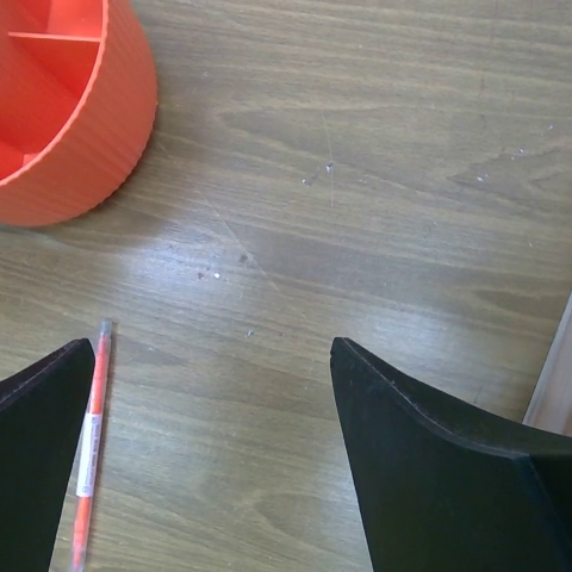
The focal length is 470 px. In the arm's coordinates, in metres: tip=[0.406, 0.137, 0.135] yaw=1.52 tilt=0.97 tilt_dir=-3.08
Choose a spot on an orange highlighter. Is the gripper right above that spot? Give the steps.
Orange highlighter: pixel (91, 461)
Where the gripper would land: (251, 341)
Offset right in the image ≈ -0.096 m
Offset up in the image ≈ -0.070 m
Image right, in the arm's axes = (cos(yaw), sin(yaw)) = (cos(1.52), sin(1.52)) = (0.051, 0.999)
Image up, in the arm's axes = (-sin(yaw), cos(yaw)) = (-0.999, 0.051)
Move = offset right × image right + offset up × image up = -0.096 × (0.051, 0.999) + (-0.070) × (-0.999, 0.051) = (0.065, -0.099) m
Target = tip + move = (0.406, 0.137) + (0.065, -0.099) = (0.471, 0.038) m
Distance to move = √(0.065² + (-0.099)²) = 0.118 m
Lined up (within 0.02 m)? 0.118 ≥ 0.02, so no
